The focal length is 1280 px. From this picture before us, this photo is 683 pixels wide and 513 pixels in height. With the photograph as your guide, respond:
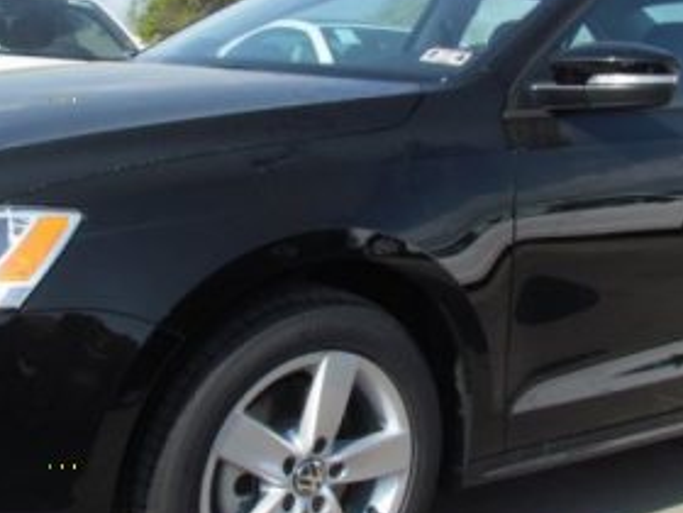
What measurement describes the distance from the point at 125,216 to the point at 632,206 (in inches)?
53.1

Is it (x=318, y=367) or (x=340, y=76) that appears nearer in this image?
(x=318, y=367)

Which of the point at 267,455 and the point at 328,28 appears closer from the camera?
the point at 267,455

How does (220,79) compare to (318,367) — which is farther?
(220,79)

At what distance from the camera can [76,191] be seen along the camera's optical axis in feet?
7.76

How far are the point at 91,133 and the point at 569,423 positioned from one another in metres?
1.36

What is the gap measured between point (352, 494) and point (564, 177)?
34.8 inches

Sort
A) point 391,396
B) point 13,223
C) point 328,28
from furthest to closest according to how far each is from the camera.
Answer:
point 328,28 → point 391,396 → point 13,223

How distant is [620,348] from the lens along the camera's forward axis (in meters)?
3.18

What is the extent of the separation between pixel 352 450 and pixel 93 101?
0.94 m

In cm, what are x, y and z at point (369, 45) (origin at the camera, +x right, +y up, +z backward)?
(7, 55, -334)

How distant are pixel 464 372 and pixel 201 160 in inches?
31.2

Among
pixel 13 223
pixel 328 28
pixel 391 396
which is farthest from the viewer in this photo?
pixel 328 28

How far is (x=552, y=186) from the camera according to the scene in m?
2.98

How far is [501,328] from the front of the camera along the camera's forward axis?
290 cm

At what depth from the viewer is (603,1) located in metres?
3.28

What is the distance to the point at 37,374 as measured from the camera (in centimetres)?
230

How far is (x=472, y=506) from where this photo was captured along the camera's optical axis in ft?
11.7

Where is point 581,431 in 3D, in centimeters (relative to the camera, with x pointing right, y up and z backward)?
(59, -42, -315)

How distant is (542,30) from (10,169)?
54.3 inches

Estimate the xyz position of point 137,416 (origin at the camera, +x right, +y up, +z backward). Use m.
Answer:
(-0.38, -0.30, -2.41)

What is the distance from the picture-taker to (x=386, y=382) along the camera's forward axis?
2.72 m

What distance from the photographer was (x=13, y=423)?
230cm
